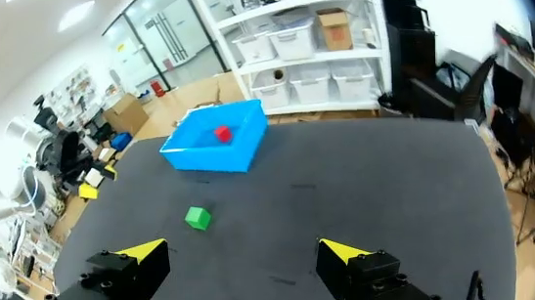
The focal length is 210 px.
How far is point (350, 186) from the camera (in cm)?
30.5
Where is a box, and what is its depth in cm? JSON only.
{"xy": [211, 154], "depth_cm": 40.7}
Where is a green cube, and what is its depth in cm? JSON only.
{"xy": [199, 218], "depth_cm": 34.3}
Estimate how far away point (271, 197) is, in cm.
35.2
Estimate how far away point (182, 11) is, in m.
2.657
